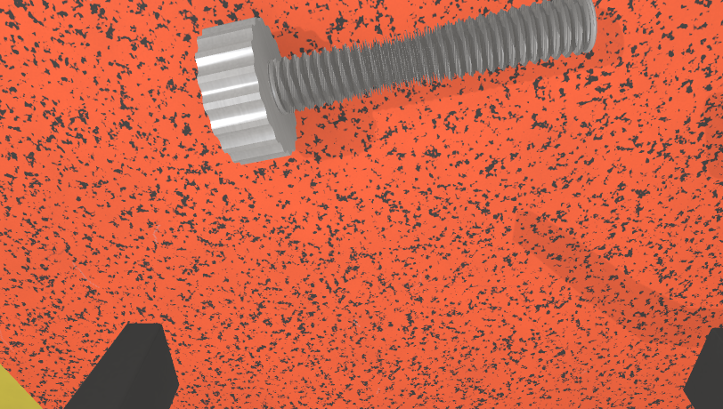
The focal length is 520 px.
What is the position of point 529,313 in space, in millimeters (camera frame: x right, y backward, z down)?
(87, -266, 56)

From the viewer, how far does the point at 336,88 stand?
173 millimetres

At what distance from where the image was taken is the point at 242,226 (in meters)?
0.240

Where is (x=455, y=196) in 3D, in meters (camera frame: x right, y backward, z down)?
(0.042, -0.231, -0.003)

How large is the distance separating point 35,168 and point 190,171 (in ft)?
0.220

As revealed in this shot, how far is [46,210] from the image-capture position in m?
0.237

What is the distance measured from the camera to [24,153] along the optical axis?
0.222m

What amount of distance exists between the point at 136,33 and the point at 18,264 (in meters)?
0.136

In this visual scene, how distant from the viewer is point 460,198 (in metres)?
0.232

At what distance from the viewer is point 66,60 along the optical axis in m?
0.202

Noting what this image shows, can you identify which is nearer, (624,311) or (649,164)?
(649,164)

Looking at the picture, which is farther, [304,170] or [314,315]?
[314,315]

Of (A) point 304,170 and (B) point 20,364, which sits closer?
(A) point 304,170

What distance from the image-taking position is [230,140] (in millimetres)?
169

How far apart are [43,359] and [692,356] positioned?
356 millimetres

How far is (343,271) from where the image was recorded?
0.253m

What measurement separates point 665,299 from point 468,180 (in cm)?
12.7
